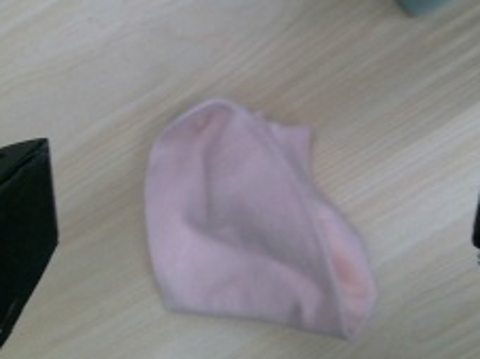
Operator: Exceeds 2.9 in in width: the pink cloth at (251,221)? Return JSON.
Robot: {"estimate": true}
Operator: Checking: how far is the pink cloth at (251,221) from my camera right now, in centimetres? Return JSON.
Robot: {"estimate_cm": 19.1}
